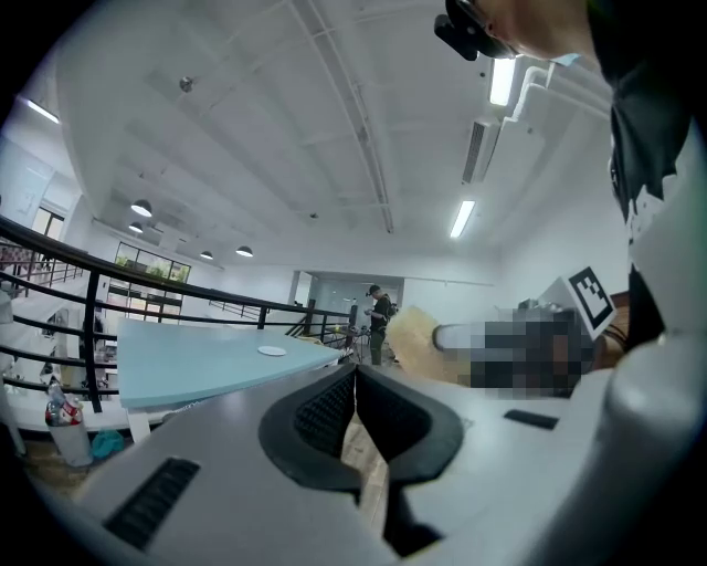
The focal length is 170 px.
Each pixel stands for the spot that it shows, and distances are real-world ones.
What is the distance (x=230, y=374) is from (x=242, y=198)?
5.254 meters

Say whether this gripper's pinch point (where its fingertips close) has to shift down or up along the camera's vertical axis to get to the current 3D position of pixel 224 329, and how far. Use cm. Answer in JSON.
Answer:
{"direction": "down", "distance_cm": 32.3}

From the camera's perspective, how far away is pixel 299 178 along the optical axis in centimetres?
333.3

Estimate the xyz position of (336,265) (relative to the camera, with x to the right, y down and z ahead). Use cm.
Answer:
(-42.0, -45.0, 494.5)

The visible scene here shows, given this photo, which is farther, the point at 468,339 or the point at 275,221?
the point at 275,221

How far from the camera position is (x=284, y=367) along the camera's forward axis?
685 mm

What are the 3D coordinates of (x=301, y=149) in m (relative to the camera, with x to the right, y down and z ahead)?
(-0.904, -2.408, 2.539)

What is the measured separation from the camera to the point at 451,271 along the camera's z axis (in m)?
3.922

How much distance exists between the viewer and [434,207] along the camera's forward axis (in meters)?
3.309

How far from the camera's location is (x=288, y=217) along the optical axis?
4.936 metres

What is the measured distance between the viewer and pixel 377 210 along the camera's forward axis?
401.9 centimetres

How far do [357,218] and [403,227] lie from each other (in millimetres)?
1326

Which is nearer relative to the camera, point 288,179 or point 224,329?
point 224,329

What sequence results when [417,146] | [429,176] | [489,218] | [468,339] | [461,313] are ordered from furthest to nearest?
1. [461,313]
2. [489,218]
3. [429,176]
4. [417,146]
5. [468,339]

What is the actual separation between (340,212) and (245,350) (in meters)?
4.089

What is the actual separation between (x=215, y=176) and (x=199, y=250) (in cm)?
370.4

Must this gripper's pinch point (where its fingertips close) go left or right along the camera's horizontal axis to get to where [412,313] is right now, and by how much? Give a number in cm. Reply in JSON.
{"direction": "right", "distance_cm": 5.5}

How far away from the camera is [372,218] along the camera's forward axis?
14.469 feet

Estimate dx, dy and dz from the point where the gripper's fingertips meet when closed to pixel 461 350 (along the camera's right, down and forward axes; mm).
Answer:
(88, 7, 13)

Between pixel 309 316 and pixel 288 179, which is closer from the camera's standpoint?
pixel 288 179

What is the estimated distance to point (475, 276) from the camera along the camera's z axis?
370.7cm

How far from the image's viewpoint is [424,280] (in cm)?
411.4

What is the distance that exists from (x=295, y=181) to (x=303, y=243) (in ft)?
7.517

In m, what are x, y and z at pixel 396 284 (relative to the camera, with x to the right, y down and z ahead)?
(1.403, 0.115, 5.042)

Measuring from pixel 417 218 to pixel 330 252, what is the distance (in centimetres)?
266.0

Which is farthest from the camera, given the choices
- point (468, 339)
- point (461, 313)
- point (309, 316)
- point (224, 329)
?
point (309, 316)

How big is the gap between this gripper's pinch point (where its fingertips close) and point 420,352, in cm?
7.9
